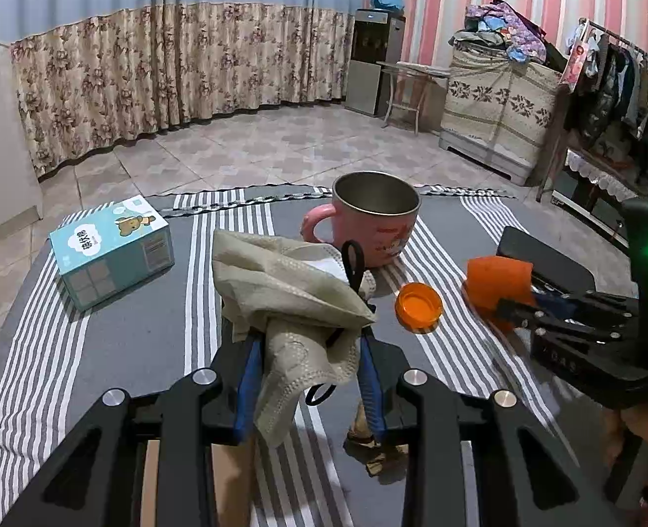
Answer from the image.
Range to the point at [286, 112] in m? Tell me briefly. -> Estimated at 2.4 metres.
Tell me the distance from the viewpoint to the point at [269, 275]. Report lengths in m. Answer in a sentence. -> The point at [269, 275] sits about 0.1 metres away.
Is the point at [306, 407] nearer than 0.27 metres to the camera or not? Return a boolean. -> True
